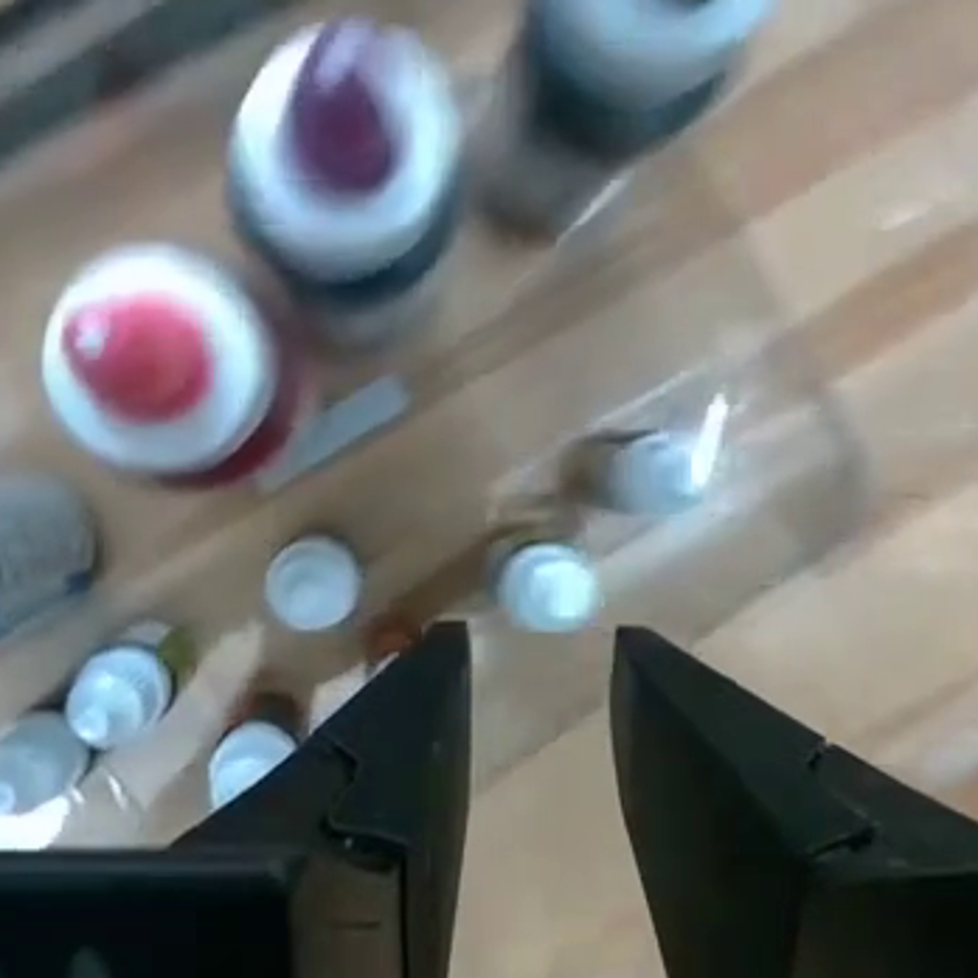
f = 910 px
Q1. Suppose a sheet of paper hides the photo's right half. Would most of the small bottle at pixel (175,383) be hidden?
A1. no

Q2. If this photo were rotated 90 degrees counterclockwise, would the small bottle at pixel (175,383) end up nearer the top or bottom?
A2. bottom

